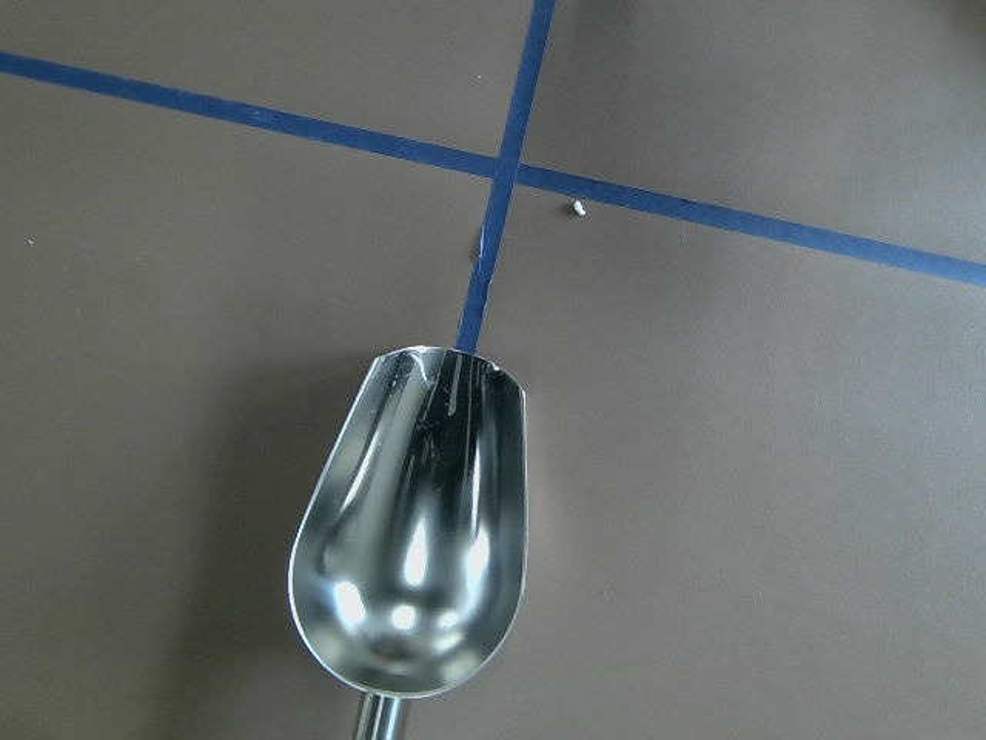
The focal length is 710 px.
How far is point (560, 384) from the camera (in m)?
0.34
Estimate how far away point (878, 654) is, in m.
0.34
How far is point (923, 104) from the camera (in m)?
0.34
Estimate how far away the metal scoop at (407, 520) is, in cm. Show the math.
Real size ≈ 14.8 cm
Opposite edges: (407, 349), (407, 697)
Apparent size = 697 - 349 = 348 px
Distance from the camera = focal length × real size / apparent size = 710 × 14.8 / 348 = 30.2 cm
